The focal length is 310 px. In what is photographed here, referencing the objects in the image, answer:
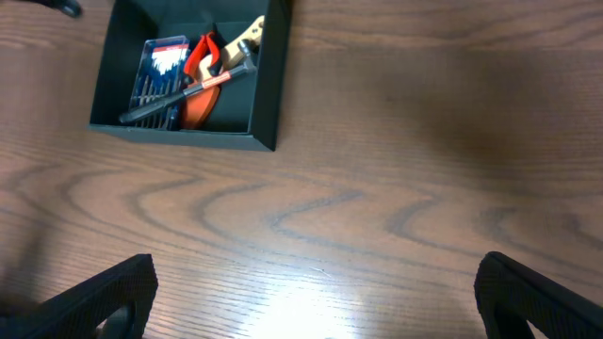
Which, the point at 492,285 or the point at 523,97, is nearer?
the point at 492,285

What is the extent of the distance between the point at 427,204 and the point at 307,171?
5.37 inches

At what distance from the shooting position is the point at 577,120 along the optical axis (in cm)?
31.7

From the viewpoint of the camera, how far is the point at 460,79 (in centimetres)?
34.7

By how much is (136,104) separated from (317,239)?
0.285 meters

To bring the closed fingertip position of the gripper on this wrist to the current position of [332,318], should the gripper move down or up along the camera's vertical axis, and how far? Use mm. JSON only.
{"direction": "down", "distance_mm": 127}

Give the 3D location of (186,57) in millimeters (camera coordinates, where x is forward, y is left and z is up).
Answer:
(391, 145, 142)

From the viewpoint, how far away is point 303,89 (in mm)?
379

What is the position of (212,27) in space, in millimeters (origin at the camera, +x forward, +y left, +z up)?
(416, 118, 192)

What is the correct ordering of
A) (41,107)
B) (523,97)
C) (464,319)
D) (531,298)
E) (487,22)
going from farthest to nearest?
(41,107), (487,22), (523,97), (464,319), (531,298)

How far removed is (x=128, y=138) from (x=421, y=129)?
0.354 m

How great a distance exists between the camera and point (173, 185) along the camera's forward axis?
38.9cm

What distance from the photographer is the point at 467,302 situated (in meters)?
0.305

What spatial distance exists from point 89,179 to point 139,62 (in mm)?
173

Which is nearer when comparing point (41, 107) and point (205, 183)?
point (205, 183)

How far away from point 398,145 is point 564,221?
0.178 m

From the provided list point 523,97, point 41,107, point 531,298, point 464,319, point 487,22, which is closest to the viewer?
point 531,298

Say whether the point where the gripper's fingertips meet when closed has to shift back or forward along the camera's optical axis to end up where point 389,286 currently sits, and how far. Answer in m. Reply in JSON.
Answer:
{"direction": "forward", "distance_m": 0.227}

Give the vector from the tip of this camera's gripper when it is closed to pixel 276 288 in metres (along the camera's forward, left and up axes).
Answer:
(0.248, 0.025, -0.100)

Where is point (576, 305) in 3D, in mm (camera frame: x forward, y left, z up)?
(64, -58, -29)

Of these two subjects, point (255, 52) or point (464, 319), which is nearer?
point (464, 319)

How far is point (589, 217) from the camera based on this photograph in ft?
0.982

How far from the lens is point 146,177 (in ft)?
1.306

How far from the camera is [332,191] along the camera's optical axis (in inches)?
13.79

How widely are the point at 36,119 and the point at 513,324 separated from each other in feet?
1.942

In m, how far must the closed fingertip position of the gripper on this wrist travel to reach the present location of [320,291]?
0.260

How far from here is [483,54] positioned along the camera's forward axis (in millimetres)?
347
